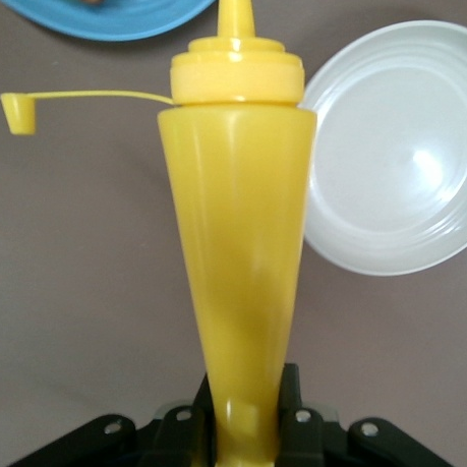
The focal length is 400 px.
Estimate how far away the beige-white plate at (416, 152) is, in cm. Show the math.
Physical size: about 19.6 cm
Edge pixels: (414, 21), (419, 269)
Size in the image = sqrt((419 - 414)^2 + (269 - 21)^2) = 248 px
Depth = focal length * physical size / size in the image = 400 * 19.6 / 248 = 31.6 cm
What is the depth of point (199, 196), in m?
0.09
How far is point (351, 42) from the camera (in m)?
0.29
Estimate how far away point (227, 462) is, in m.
0.12
